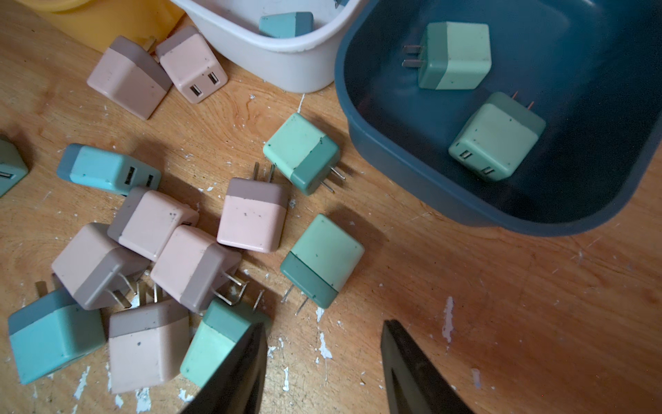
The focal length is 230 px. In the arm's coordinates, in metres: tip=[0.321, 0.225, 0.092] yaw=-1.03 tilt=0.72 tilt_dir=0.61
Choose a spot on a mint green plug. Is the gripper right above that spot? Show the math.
Mint green plug: at (500, 134)
Spot straight below the gripper: (330, 309)
Offset right in the picture ~ 0.116 m
Offset up in the picture ~ 0.105 m
Picture right, in the arm's axes = (cos(yaw), sin(yaw)) = (cos(-1.03), sin(-1.03)) = (0.515, -0.857)
Picture up, in the arm's axes = (-sin(yaw), cos(yaw)) = (0.857, 0.515)
Move = offset right * picture right + offset up * picture up = 0.116 * (0.515, -0.857) + 0.105 * (0.857, 0.515) = (0.150, -0.045) m
Goal = tip + move = (0.321, 0.225) + (0.150, -0.045) = (0.471, 0.180) m
Distance to move = sqrt(0.150**2 + (-0.045)**2) = 0.157 m
Lined up (within 0.02 m)? 0.157 >= 0.02, so no
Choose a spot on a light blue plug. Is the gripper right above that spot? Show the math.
Light blue plug: at (104, 170)
Spot straight below the gripper: (330, 309)
Offset right in the picture ~ -0.156 m
Offset up in the picture ~ 0.083 m
Picture right, in the arm's axes = (cos(yaw), sin(yaw)) = (cos(-1.03), sin(-1.03)) = (0.515, -0.857)
Picture up, in the arm's axes = (-sin(yaw), cos(yaw)) = (0.857, 0.515)
Move = offset right * picture right + offset up * picture up = -0.156 * (0.515, -0.857) + 0.083 * (0.857, 0.515) = (-0.009, 0.176) m
Goal = tip + move = (0.321, 0.225) + (-0.009, 0.176) = (0.312, 0.401) m
Distance to move = sqrt((-0.009)**2 + 0.176**2) = 0.176 m
Lined up (within 0.02 m)? 0.176 >= 0.02, so no
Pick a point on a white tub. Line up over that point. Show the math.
White tub: at (293, 62)
Spot straight below the gripper: (330, 309)
Offset right in the picture ~ -0.025 m
Offset up in the picture ~ 0.151 m
Picture right, in the arm's axes = (cos(yaw), sin(yaw)) = (cos(-1.03), sin(-1.03)) = (0.515, -0.857)
Picture up, in the arm's axes = (-sin(yaw), cos(yaw)) = (0.857, 0.515)
Move = offset right * picture right + offset up * picture up = -0.025 * (0.515, -0.857) + 0.151 * (0.857, 0.515) = (0.117, 0.099) m
Goal = tip + move = (0.321, 0.225) + (0.117, 0.099) = (0.438, 0.324) m
Distance to move = sqrt(0.117**2 + 0.099**2) = 0.153 m
Already lined up (within 0.02 m)? 0.153 >= 0.02, so no
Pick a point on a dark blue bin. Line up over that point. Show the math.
Dark blue bin: at (578, 52)
Spot straight below the gripper: (330, 309)
Offset right in the picture ~ 0.208 m
Offset up in the picture ~ 0.188 m
Picture right, in the arm's axes = (cos(yaw), sin(yaw)) = (cos(-1.03), sin(-1.03)) = (0.515, -0.857)
Picture up, in the arm's axes = (-sin(yaw), cos(yaw)) = (0.857, 0.515)
Move = offset right * picture right + offset up * picture up = 0.208 * (0.515, -0.857) + 0.188 * (0.857, 0.515) = (0.268, -0.081) m
Goal = tip + move = (0.321, 0.225) + (0.268, -0.081) = (0.589, 0.144) m
Distance to move = sqrt(0.268**2 + (-0.081)**2) = 0.280 m
Already lined up (within 0.02 m)? 0.280 >= 0.02, so no
